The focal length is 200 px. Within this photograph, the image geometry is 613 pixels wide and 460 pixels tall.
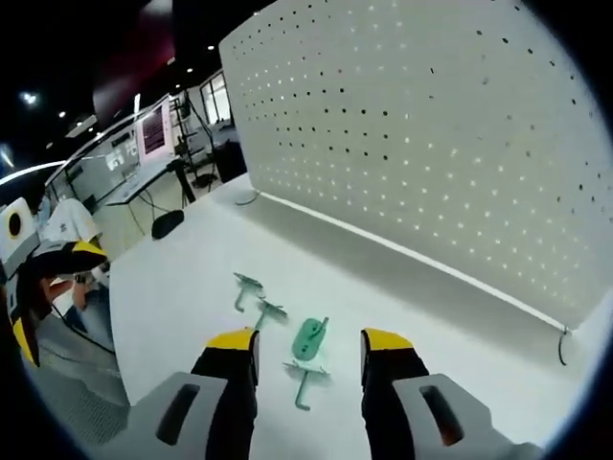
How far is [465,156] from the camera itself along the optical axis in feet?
0.453

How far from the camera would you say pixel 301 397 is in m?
0.143

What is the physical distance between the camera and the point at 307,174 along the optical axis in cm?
31.0

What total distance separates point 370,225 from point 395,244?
4.5 centimetres

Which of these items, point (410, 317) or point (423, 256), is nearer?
point (410, 317)

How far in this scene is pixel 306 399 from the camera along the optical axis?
0.141 m

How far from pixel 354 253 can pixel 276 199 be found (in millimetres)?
222

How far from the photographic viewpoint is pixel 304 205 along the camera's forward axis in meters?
0.360

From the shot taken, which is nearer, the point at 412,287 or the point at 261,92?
the point at 412,287

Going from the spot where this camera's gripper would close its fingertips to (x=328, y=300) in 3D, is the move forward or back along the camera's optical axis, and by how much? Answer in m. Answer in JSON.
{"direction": "forward", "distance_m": 0.097}

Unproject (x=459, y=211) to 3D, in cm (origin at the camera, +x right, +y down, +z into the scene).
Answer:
(16.0, -2.8, 17.3)

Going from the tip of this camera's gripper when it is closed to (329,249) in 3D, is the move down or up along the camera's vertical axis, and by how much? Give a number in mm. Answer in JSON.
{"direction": "up", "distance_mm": 38}

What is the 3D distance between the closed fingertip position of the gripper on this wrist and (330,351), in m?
0.076

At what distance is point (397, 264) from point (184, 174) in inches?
33.37

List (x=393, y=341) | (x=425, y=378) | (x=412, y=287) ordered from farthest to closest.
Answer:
(x=412, y=287)
(x=393, y=341)
(x=425, y=378)

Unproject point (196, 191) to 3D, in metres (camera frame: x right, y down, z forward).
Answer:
(-1.703, -0.697, 2.662)

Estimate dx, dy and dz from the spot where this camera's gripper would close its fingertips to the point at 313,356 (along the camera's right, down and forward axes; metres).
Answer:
(-0.007, 0.062, 0.046)

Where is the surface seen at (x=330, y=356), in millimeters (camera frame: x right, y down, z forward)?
(21, 116, 173)

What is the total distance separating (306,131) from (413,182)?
158 mm

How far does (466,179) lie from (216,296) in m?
0.326

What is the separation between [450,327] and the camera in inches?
6.55

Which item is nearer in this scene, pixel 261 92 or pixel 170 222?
pixel 261 92

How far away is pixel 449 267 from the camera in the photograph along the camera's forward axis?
0.711 feet

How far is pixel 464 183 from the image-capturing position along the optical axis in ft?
0.503

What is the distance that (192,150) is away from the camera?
357.0cm

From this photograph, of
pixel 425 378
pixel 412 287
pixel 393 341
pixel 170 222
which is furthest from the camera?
pixel 170 222

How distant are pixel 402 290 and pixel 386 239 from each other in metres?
0.083
